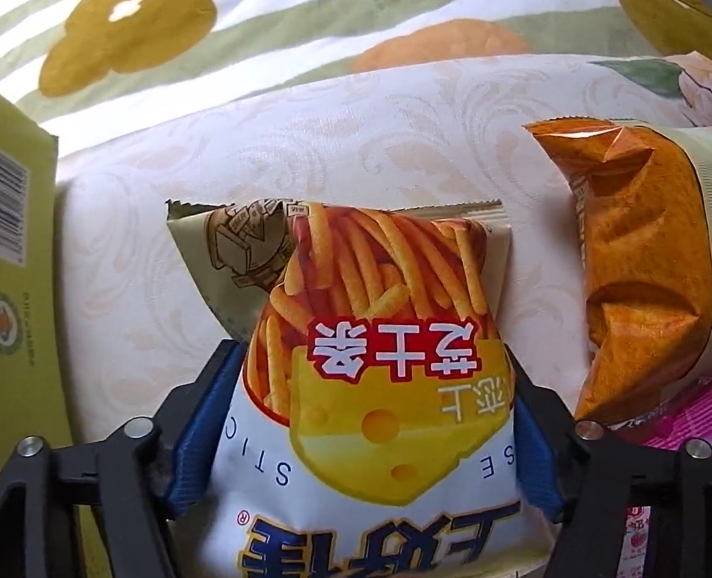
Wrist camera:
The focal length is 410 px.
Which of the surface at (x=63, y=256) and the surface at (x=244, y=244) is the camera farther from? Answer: surface at (x=63, y=256)
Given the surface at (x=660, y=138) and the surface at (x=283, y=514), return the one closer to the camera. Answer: surface at (x=283, y=514)
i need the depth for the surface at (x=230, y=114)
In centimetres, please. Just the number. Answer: 17.4
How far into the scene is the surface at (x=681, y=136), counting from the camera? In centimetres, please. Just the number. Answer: 10.2
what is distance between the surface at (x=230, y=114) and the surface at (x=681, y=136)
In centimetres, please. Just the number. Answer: 19.2
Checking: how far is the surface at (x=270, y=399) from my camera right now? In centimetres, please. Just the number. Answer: 8.4
